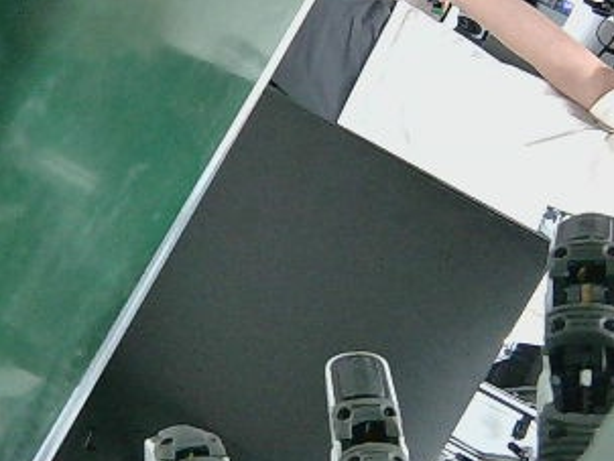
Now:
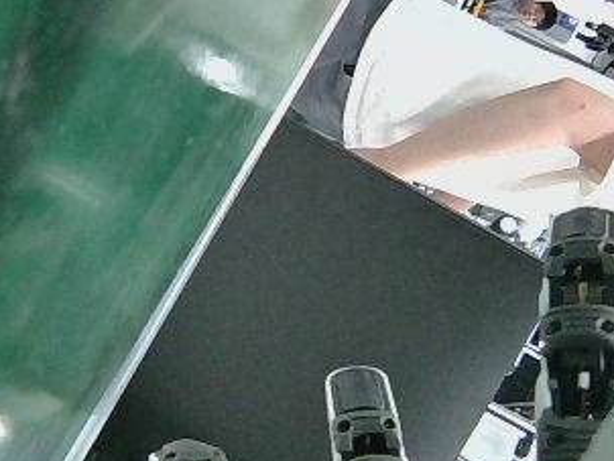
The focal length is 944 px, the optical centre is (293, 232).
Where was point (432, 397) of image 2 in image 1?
[427, 374]
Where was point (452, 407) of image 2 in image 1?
[448, 384]
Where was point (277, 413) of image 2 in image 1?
[270, 393]
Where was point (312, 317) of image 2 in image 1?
[304, 295]
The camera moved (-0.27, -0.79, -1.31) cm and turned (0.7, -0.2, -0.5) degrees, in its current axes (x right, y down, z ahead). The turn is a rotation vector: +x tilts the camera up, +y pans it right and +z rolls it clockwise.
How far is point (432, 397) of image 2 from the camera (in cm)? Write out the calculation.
Same point in image 1: (427, 374)
Lens distortion: small
Corrected for the turn = (427, 374) rotated by (-0.7, 0.2, 0.5) degrees = (429, 387)
Disparity in y = 387 - 397 = -10 px
Pixels from centre = 387 - 232 = 155 px
Depth = (focal length * move down - pixels from centre * move ahead) / disparity = (944 * (-0.79) - 155 * (-1.31)) / (-10) = (-745.76 - (-203.05)) / (-10) = -542.71 / (-10) = 54.3 cm
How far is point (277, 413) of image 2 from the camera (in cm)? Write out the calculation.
Same point in image 1: (270, 393)
Lens distortion: small
Corrected for the turn = (270, 393) rotated by (-0.7, 0.2, 0.5) degrees = (272, 405)
Disparity in y = 405 - 413 = -8 px, too small to triangulate
Depth by eye ~ 58.0 cm
